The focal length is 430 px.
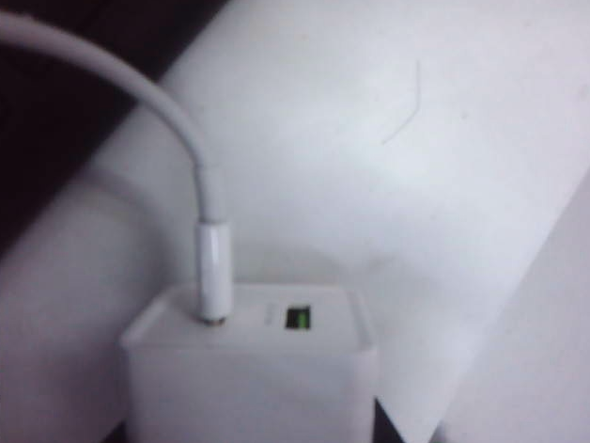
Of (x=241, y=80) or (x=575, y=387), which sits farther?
(x=575, y=387)

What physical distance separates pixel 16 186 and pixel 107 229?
0.79 inches

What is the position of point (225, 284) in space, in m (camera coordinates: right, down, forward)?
(-0.012, 0.011, 0.075)

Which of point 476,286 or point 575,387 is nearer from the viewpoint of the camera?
point 476,286

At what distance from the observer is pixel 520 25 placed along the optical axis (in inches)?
3.74

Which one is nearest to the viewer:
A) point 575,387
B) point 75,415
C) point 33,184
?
point 33,184

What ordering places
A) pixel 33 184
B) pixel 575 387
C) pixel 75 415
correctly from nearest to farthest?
1. pixel 33 184
2. pixel 75 415
3. pixel 575 387

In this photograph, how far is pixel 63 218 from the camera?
0.311 ft

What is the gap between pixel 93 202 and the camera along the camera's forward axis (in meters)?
0.095

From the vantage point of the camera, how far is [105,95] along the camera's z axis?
0.080 m

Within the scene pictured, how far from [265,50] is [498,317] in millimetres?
87

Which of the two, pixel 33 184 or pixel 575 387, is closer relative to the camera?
pixel 33 184

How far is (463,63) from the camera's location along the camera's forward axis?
9.6 cm

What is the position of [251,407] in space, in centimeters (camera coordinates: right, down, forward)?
(-0.7, 2.9, 6.7)

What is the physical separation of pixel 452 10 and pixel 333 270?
0.064 m

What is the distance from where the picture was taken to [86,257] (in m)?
0.097

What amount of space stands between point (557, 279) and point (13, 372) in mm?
143

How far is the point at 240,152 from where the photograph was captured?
0.096m

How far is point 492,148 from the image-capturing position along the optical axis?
3.95 inches

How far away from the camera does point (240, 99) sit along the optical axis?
9.3 cm

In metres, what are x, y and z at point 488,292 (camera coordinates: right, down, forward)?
(0.049, 0.018, 0.108)

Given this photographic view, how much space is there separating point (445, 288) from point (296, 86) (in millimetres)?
61
